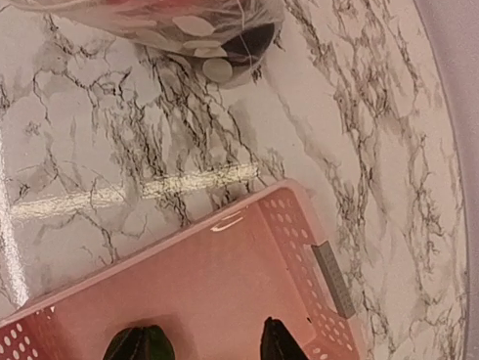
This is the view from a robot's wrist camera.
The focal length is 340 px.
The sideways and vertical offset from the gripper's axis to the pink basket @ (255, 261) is 5.8 cm right and 14.2 cm down.
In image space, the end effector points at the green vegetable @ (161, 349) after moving down.
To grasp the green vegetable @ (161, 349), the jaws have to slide left.
